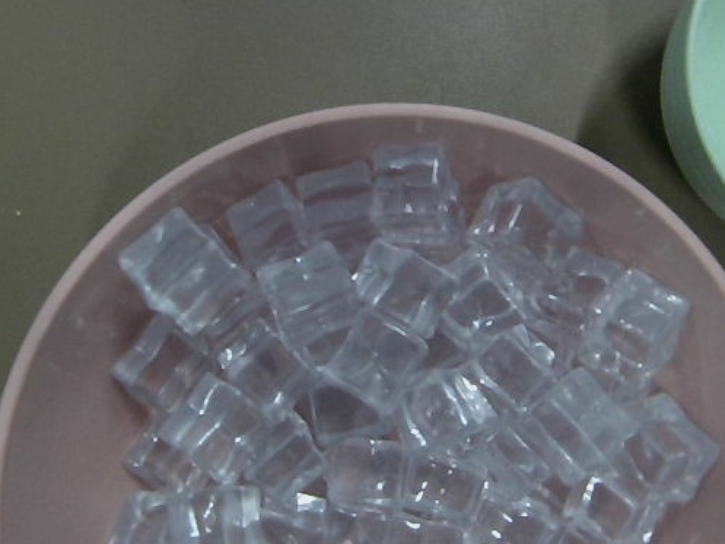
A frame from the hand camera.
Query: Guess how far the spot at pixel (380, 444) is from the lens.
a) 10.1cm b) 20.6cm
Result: b
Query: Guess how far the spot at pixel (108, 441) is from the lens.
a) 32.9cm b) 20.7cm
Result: b
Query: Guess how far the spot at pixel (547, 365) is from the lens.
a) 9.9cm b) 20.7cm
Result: b
